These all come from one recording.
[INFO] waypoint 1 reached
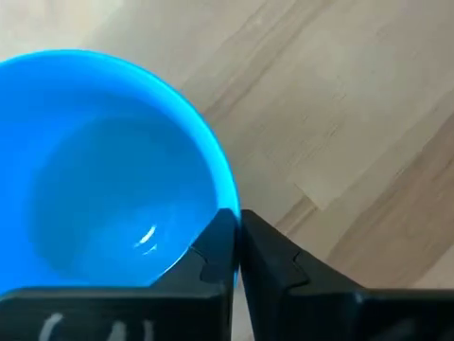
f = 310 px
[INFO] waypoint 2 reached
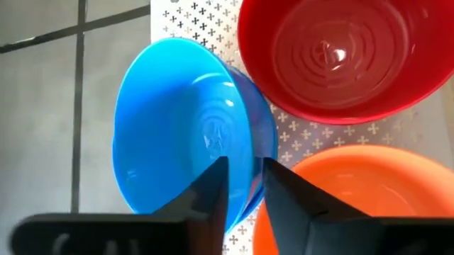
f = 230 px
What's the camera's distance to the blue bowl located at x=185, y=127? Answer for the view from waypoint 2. 18.5 cm
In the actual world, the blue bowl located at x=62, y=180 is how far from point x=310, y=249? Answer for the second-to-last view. 12.3 cm
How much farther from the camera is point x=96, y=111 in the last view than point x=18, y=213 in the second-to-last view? 124.9 cm
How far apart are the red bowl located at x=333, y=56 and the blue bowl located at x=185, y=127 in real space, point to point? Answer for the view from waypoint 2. 12.4 cm
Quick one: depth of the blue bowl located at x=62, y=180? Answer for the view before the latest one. 13.9 cm
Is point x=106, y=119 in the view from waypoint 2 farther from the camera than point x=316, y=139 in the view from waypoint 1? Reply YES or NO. YES
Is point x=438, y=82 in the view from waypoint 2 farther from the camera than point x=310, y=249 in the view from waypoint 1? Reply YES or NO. NO
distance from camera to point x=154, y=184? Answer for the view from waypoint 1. 14.3 cm
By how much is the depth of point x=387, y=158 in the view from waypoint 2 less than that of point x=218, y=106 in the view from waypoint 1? 2.4 cm
